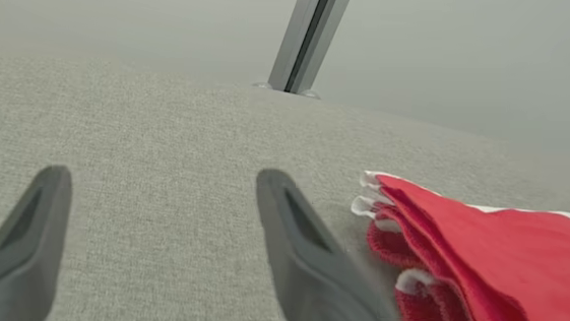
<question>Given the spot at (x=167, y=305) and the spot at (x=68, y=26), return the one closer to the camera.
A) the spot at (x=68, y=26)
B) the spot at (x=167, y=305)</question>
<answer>B</answer>
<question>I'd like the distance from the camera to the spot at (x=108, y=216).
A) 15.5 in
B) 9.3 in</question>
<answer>B</answer>
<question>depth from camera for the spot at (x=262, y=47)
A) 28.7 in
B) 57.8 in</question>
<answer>A</answer>
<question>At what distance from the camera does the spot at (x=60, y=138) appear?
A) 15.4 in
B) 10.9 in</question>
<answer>B</answer>
